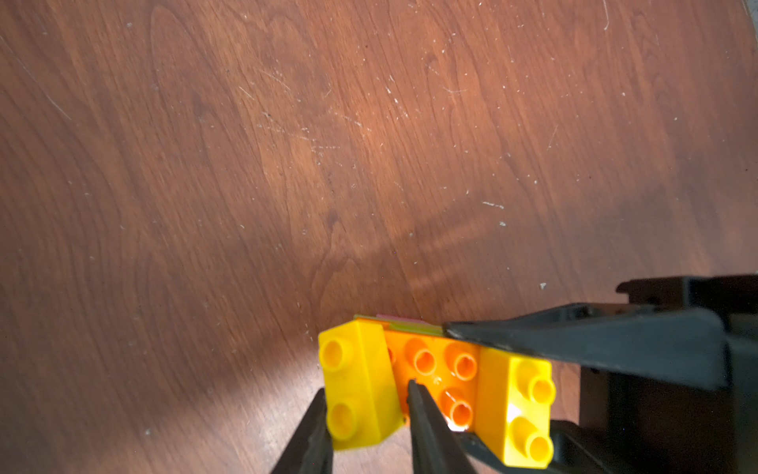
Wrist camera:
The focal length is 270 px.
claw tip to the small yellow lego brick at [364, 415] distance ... 1 in
